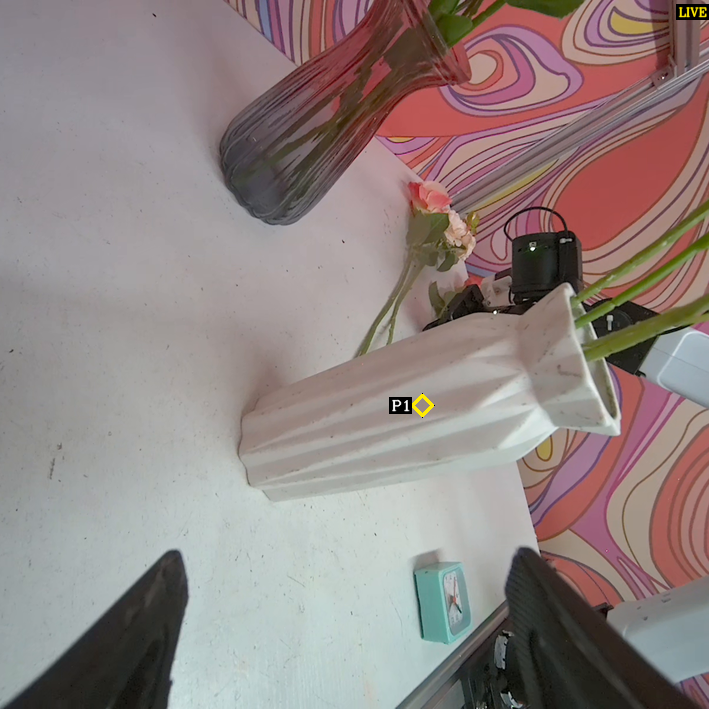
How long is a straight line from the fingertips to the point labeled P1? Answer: 12.4 cm
